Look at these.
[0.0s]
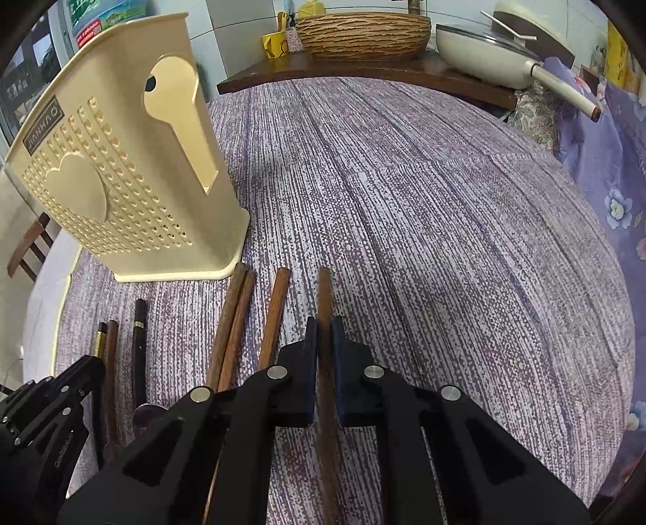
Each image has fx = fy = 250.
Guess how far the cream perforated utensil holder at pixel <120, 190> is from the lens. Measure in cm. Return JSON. {"value_cm": 8.6}
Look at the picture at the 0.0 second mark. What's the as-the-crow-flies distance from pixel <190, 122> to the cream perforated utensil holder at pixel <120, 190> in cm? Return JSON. {"value_cm": 5.1}
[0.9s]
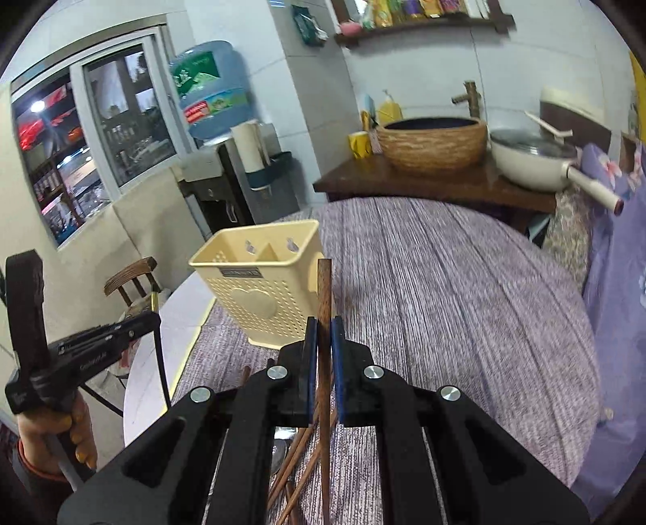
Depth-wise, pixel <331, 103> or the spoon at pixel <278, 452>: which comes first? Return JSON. {"value": "spoon at pixel <278, 452>"}
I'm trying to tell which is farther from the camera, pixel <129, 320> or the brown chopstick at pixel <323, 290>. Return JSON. {"value": "pixel <129, 320>"}
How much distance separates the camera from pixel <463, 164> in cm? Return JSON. {"value_cm": 60.4}
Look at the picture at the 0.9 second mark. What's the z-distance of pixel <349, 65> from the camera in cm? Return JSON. {"value_cm": 87.2}
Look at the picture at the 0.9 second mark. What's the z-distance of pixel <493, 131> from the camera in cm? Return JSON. {"value_cm": 53.0}
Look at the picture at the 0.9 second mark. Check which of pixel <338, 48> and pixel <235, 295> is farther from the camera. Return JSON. {"value": "pixel <338, 48>"}
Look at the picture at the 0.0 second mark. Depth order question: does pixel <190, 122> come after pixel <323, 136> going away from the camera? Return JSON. {"value": false}
